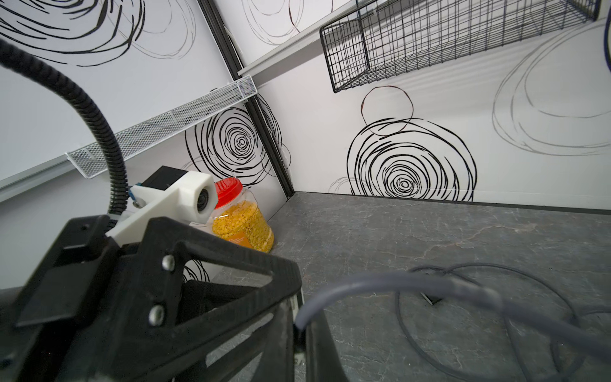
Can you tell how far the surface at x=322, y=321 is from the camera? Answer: 79 mm
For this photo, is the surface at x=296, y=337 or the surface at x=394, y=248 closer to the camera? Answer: the surface at x=296, y=337
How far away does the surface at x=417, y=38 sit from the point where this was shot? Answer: 387 mm
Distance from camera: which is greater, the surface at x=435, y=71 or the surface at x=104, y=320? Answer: the surface at x=435, y=71
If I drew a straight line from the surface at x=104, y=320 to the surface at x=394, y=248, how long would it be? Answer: 460 mm
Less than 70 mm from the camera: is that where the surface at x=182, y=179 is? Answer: nope
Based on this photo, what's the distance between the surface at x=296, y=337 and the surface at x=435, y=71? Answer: 513 mm
